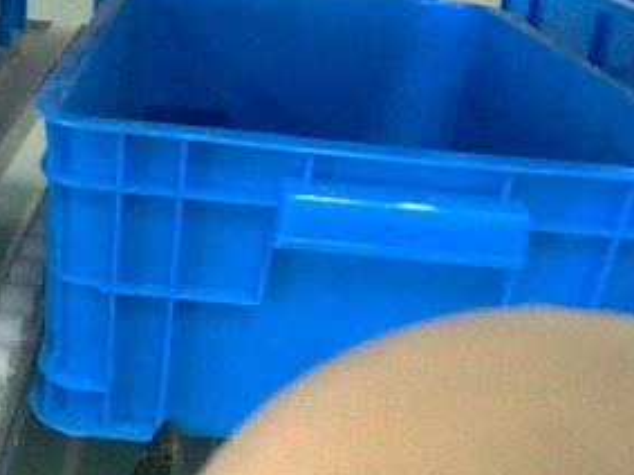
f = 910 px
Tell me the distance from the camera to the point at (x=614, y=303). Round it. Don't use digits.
Forty-two centimetres

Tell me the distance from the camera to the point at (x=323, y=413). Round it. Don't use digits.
Eight centimetres

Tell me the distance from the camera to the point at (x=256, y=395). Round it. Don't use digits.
Forty-three centimetres

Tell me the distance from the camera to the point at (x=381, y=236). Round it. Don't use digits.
Thirty-seven centimetres

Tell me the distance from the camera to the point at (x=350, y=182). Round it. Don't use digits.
Thirty-eight centimetres

